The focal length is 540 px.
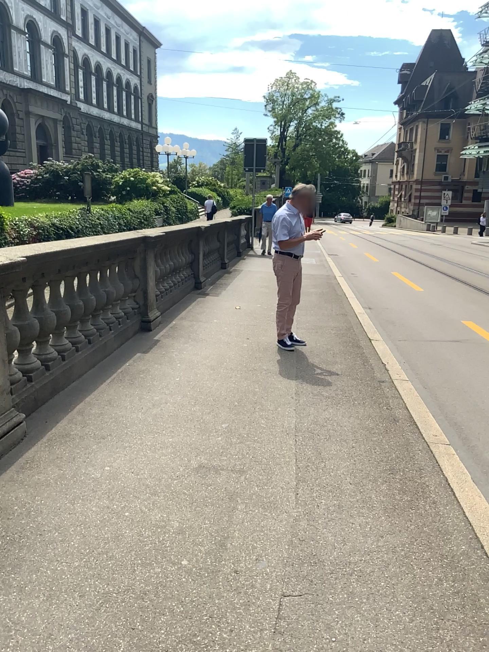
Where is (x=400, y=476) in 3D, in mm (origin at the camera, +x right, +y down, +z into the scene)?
(869, 875, 3014)

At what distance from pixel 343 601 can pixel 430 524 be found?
2.41ft

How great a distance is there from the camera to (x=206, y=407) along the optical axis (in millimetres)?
3850

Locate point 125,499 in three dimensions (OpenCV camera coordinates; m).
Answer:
(-0.57, 0.87, 2.62)

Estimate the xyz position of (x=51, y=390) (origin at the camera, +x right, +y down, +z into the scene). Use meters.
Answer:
(-1.36, 0.50, 3.82)

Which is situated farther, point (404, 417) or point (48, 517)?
point (404, 417)

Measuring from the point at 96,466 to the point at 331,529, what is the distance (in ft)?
4.19

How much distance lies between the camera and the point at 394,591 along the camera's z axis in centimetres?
211

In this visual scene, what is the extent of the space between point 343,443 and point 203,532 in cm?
128

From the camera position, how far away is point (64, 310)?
4.01 meters

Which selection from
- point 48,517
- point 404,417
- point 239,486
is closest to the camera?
point 48,517

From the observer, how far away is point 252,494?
9.06ft

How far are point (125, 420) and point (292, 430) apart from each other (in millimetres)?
1098

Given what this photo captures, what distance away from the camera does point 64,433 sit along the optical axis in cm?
326

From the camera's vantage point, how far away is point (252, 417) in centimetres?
373

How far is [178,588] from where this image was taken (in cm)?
206

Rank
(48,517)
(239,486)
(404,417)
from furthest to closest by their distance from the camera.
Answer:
(404,417)
(239,486)
(48,517)

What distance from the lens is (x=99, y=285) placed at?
4762 mm

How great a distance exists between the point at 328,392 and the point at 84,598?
2.69m

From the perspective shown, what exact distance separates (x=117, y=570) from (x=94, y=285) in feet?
9.61

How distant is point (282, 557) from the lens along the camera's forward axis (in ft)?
7.48

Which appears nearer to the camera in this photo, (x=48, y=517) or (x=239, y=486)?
(x=48, y=517)
